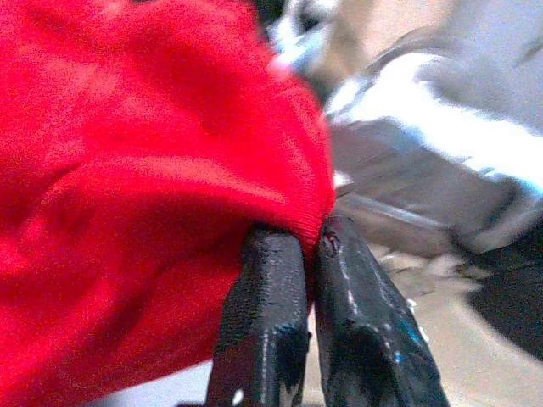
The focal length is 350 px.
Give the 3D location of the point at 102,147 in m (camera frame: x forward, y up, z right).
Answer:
(0.105, 0.017, -0.053)

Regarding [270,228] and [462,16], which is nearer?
[270,228]

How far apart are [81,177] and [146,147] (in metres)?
0.020

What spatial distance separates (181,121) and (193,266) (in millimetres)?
42

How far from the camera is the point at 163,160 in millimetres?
92

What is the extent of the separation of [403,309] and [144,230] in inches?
2.65

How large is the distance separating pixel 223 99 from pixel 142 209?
3.6cm

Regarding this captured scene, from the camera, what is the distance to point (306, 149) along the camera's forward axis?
3.28 inches

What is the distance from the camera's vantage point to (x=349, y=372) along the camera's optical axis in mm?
60

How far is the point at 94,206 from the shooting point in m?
0.096

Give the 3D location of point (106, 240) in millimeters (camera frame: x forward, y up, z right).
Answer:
(99, -11, -48)

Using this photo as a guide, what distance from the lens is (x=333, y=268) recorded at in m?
0.068

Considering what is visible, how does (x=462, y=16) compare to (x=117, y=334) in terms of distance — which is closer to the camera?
(x=117, y=334)

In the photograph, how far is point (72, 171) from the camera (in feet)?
0.339

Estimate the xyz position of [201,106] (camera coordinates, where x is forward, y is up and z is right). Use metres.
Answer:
(0.098, 0.028, -0.021)

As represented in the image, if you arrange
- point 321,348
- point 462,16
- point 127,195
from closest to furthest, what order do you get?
point 321,348 → point 127,195 → point 462,16

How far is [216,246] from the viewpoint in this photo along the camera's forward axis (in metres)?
0.092

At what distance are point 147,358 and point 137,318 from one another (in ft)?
0.040

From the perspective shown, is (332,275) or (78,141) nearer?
(332,275)

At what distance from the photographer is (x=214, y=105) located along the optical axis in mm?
95

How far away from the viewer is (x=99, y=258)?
10.1 centimetres

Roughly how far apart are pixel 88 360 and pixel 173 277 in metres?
0.039

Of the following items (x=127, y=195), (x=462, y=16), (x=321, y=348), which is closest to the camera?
(x=321, y=348)
